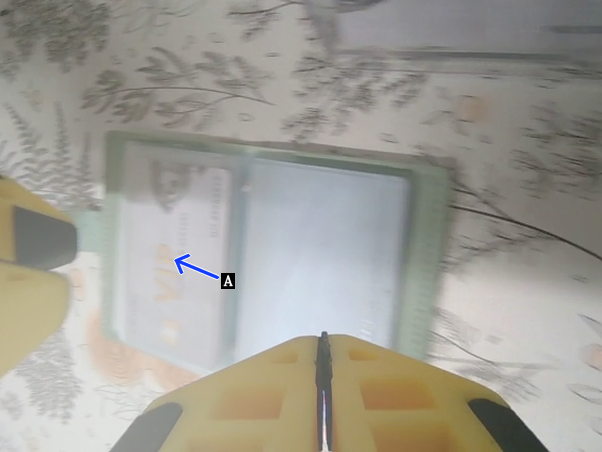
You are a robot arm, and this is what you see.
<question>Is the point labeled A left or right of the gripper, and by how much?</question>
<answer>It comes to 6.3 cm to the left.</answer>
